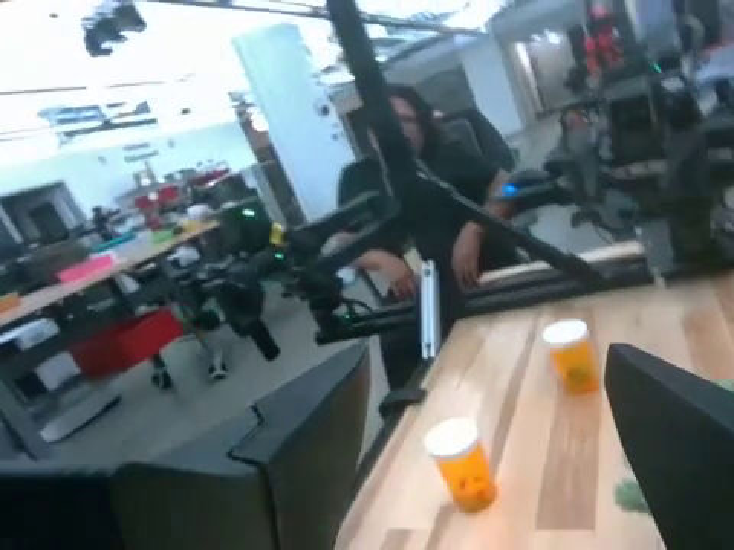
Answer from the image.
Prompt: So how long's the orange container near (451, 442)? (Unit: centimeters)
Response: 8.1 cm

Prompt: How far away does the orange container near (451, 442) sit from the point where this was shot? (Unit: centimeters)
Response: 40.9 cm

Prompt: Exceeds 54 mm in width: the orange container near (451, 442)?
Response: nope

